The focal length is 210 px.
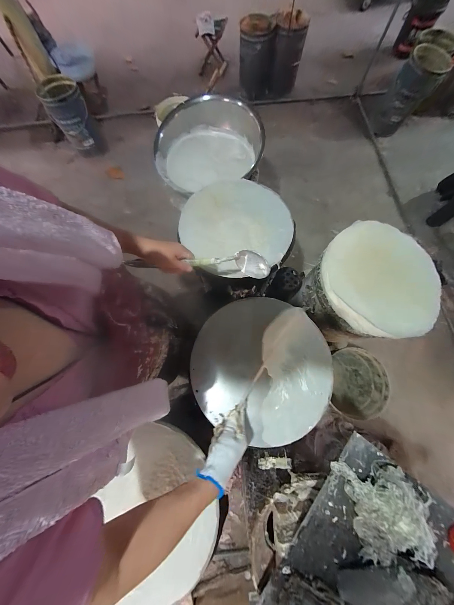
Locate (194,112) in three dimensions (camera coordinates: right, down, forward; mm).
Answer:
(-172, -992, 1086)

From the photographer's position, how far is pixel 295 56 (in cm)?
171.9

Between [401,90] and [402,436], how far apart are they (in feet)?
8.496

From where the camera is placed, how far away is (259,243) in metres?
0.708

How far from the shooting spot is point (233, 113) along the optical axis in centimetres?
101.8

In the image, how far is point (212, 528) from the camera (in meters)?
0.491

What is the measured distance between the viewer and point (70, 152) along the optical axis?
192.8 cm

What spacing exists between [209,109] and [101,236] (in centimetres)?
118.7

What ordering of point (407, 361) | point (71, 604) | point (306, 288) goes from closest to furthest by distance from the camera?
point (71, 604), point (306, 288), point (407, 361)

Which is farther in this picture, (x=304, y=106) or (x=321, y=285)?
(x=304, y=106)

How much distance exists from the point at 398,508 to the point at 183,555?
49.0cm

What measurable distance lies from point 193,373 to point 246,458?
24.77 inches

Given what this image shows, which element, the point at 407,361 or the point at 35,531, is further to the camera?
the point at 407,361

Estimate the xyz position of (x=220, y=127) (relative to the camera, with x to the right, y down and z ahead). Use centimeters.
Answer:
(-3.2, -92.2, 109.4)

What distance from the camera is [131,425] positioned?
10.64 inches

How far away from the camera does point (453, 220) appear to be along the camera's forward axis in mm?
1533

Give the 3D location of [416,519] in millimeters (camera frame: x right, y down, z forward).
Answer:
(404, 462, 444)

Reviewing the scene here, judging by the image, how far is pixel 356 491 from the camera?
0.486m

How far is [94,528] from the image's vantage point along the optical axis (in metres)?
0.269

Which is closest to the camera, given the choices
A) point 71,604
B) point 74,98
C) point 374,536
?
point 71,604

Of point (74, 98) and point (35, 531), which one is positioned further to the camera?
point (74, 98)

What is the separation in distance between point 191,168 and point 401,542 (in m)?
1.476

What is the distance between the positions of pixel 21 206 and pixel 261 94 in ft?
8.861
